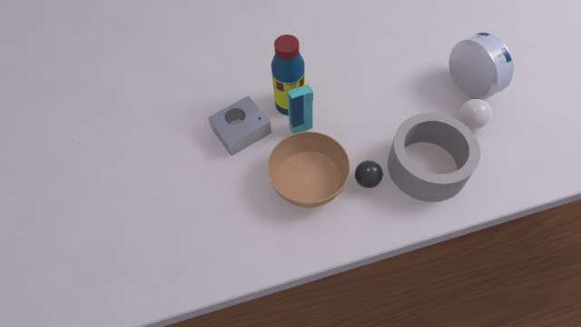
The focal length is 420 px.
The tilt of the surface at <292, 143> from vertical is 15°.
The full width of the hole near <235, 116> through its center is 3 centimeters.
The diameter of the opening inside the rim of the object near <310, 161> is 10 centimeters.
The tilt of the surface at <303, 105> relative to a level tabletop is 90°.
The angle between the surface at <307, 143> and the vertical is 20°.
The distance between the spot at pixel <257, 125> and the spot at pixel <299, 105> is 7 centimeters.
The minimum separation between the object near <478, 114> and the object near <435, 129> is 3 centimeters.
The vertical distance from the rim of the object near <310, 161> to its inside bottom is 3 centimeters.
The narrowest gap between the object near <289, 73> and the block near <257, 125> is 3 centimeters.
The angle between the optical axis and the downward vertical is 31°.
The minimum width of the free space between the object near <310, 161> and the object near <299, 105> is 2 centimeters.
